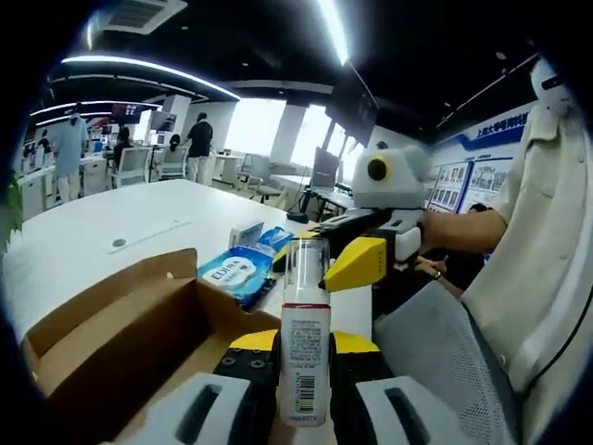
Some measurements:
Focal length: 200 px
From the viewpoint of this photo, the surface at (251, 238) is 19.3 in away.
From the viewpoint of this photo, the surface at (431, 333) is 9.4 in away.
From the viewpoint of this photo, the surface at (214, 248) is 17.6 in away.
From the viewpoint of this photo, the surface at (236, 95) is 152.9 in away.
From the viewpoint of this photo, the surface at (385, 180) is 6.9 in away.
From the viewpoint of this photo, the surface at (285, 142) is 168.9 in away.
